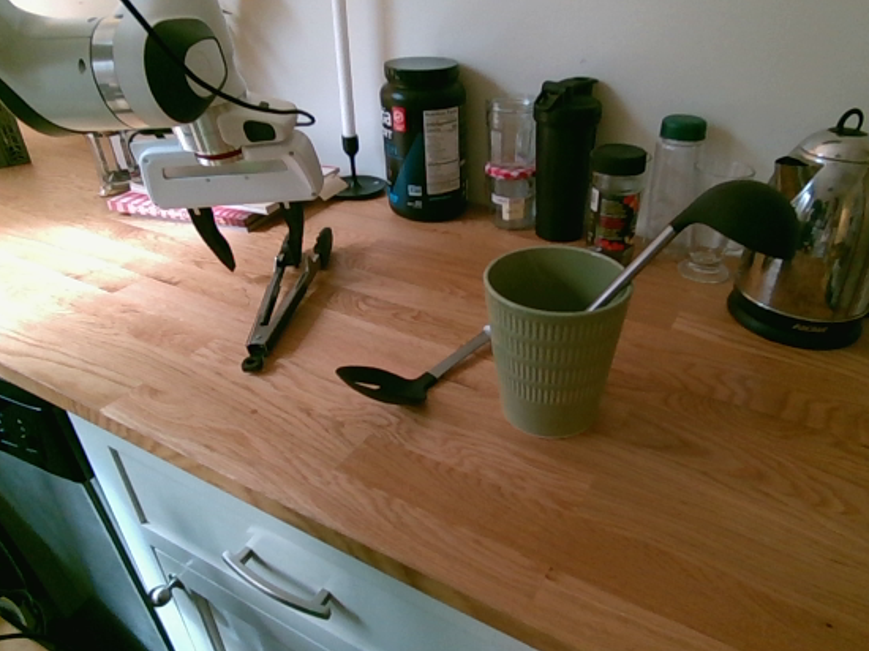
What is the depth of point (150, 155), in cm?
68.4
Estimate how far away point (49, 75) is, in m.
0.521
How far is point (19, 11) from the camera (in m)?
0.522
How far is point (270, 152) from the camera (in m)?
0.672
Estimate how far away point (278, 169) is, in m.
0.698
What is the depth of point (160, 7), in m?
0.541
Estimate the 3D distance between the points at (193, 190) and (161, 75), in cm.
20.9
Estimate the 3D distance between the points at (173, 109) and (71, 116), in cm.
9.0
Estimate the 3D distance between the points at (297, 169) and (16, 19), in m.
0.266
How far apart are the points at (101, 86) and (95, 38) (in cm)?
3.8
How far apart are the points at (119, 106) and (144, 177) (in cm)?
18.4
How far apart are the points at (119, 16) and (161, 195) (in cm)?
22.9
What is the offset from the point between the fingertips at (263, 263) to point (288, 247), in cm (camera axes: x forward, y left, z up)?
-2.9, -4.2, 1.7
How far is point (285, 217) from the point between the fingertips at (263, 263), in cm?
8.8
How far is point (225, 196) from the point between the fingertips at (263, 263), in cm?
10.8
